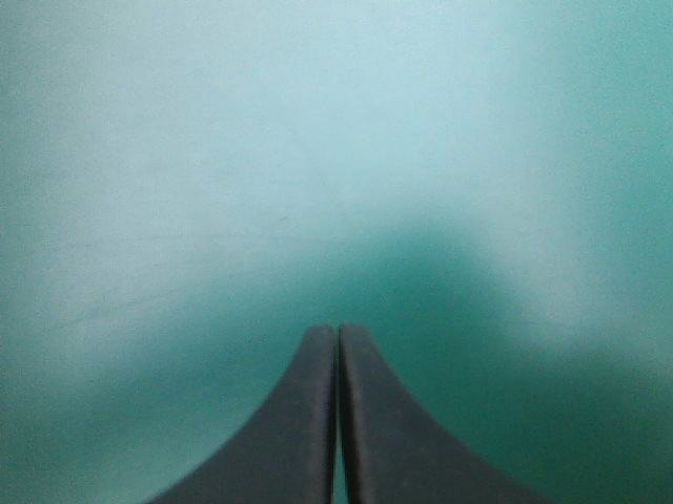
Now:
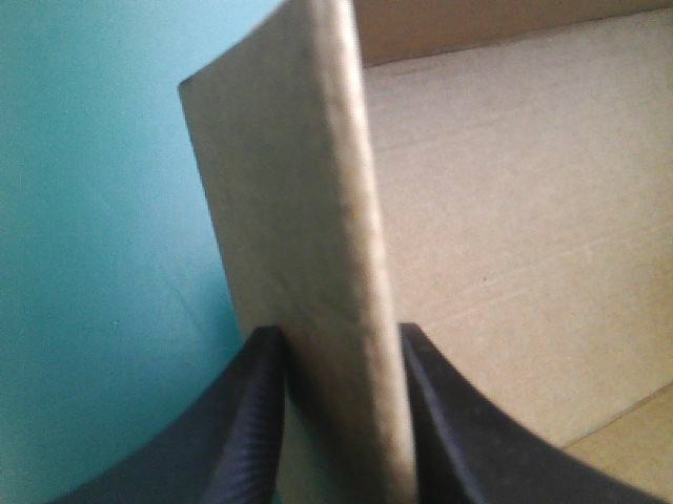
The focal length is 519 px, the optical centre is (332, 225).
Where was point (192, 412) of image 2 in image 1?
on the gripper
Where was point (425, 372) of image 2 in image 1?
on the gripper
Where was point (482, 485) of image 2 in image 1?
on the gripper
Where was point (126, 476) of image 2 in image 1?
on the gripper
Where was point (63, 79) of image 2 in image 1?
out of view
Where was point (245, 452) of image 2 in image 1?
on the gripper
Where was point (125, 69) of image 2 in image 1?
out of view
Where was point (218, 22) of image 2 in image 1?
out of view
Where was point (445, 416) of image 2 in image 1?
on the gripper
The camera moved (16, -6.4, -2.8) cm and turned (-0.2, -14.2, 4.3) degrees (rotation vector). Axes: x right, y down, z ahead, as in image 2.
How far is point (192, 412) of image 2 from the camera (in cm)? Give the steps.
Match in image 1: it moves with the camera, so can't triangulate
Depth: about 8.2 cm
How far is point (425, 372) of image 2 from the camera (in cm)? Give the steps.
Match in image 1: it moves with the camera, so can't triangulate
Depth: about 9.2 cm
